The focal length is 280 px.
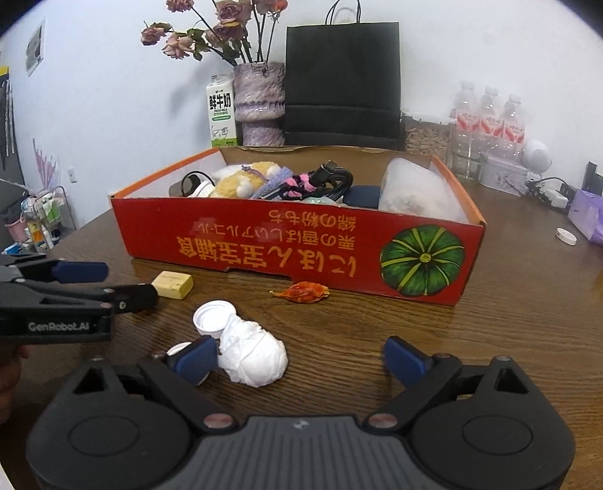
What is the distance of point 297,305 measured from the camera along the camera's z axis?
20.4 centimetres

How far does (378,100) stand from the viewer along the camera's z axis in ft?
1.544

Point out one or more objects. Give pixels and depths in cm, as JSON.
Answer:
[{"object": "plush toy", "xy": [247, 180], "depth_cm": 29.1}, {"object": "crumpled white tissue wad", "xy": [253, 356], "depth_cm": 13.9}, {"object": "red box", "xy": [302, 249], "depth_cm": 19.8}]

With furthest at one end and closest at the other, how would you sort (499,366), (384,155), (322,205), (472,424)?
(384,155) > (322,205) > (499,366) > (472,424)

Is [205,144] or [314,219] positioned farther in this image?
[205,144]

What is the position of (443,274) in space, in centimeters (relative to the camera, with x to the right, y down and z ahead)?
(9.8, 0.2, 17.8)

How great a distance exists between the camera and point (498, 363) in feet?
0.247

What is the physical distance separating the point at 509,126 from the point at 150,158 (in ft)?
3.715

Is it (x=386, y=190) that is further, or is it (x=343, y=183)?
(x=343, y=183)

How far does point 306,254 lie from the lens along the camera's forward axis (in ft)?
0.657

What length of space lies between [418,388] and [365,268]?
0.130 metres

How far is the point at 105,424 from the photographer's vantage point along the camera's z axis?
4.4 cm

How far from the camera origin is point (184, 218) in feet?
0.688

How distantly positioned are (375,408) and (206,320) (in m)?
0.121

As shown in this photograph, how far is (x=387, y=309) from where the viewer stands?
0.643 feet

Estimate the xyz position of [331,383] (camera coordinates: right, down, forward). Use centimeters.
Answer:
(1.7, 6.3, 14.9)

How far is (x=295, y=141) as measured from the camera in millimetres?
578

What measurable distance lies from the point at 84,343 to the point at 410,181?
303 millimetres
